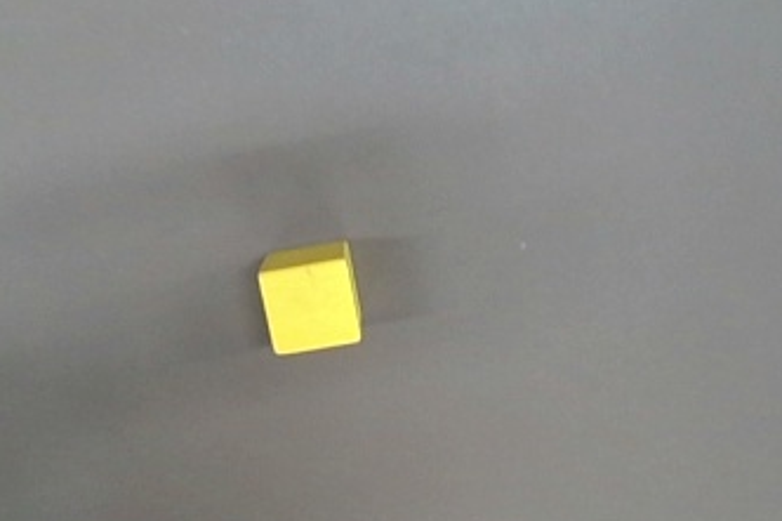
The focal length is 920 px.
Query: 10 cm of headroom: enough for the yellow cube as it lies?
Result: yep
